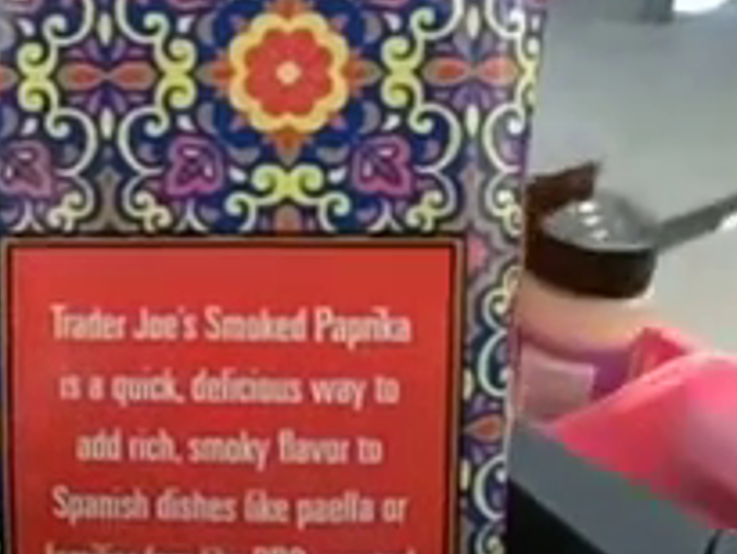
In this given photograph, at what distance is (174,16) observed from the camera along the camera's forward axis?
7.1 centimetres

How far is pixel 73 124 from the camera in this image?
0.072 m

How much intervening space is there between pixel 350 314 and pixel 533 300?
1.253ft

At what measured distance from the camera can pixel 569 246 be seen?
440mm

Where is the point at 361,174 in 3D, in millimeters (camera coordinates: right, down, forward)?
(-1, -6, 75)

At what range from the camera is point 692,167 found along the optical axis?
8.660 feet

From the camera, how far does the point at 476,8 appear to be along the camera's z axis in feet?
0.244

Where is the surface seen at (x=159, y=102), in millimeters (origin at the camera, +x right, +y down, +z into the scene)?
(-13, -11, 72)

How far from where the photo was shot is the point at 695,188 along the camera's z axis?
255.8 cm

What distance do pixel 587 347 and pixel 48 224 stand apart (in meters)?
0.394

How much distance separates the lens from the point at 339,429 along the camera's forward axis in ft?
0.256

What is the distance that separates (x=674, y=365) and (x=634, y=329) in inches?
0.87

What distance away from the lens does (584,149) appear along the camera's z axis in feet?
8.780

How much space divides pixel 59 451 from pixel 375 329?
0.022 meters

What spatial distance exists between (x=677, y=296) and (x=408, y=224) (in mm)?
2214

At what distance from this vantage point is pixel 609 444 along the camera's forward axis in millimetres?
455

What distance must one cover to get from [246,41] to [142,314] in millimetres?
19

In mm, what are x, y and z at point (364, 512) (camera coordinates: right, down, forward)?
(-1, 15, 79)
